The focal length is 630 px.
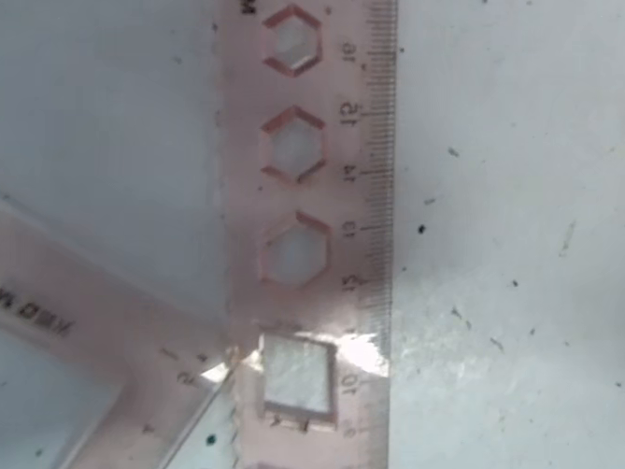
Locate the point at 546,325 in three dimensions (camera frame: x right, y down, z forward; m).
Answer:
(0.053, 0.019, 0.138)

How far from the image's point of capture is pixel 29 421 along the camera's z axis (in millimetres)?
117

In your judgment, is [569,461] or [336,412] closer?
[336,412]

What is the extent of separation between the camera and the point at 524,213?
128 millimetres

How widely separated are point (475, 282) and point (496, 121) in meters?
0.032

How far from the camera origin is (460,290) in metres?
0.130

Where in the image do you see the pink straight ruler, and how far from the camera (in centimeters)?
(318,189), 11.5 centimeters

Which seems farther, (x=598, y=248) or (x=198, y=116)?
(x=598, y=248)

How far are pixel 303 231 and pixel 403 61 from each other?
0.113 feet

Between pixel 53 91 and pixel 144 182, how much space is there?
1.9 cm

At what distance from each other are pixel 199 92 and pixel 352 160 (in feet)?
0.095

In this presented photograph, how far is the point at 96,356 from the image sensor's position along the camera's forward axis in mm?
116

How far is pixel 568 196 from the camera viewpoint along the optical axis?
129 mm

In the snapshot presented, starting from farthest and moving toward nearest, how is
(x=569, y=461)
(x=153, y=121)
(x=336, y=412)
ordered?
(x=569, y=461) → (x=336, y=412) → (x=153, y=121)

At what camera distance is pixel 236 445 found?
0.128 metres

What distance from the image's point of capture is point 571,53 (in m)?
0.119

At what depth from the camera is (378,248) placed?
12.2 cm

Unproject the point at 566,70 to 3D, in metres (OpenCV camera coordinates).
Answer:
(0.052, -0.031, 0.120)
